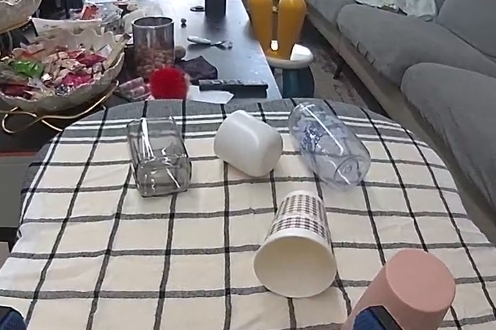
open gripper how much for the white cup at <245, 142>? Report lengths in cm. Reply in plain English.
The physical width of the white cup at <245, 142> comes out to 8.2 cm.
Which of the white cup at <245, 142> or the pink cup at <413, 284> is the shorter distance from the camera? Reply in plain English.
Weighing the white cup at <245, 142> against the pink cup at <413, 284> for camera distance, the nearer is the pink cup.
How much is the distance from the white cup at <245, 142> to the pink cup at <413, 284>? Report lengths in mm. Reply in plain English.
The estimated distance from the pink cup at <413, 284> to the white cup at <245, 142> is 275 mm.
